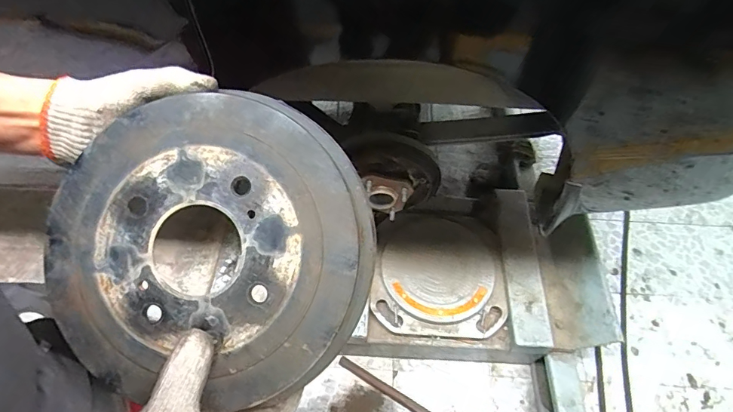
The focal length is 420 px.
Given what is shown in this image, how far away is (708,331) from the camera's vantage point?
130.9 cm

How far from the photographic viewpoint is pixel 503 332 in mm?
1184

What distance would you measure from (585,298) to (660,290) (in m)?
0.414

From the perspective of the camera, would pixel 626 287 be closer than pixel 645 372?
No

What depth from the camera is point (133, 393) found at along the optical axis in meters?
0.309

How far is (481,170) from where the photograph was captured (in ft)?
5.584

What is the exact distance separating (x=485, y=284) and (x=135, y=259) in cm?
106.5

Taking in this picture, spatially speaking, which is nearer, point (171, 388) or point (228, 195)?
point (171, 388)

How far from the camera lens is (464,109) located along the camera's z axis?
1.913 metres

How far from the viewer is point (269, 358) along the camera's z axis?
0.306 m

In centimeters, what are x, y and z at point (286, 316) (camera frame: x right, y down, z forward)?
(-5.8, 8.1, 30.7)

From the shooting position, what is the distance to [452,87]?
86.1 centimetres

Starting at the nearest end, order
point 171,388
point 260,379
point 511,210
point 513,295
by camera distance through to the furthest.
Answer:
point 171,388, point 260,379, point 513,295, point 511,210

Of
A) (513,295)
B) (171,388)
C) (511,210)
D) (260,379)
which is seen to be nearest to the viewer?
(171,388)

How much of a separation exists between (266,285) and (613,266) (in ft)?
4.880

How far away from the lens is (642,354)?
4.202 ft

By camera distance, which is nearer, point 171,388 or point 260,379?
point 171,388

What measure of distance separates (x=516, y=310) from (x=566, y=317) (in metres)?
0.150

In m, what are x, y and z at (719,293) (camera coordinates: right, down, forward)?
(1.159, 0.289, 1.380)

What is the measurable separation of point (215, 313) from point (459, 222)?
1149 millimetres

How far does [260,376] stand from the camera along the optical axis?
306 mm

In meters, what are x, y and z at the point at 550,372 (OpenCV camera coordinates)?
(0.518, 0.467, 1.180)

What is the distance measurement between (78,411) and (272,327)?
248 millimetres
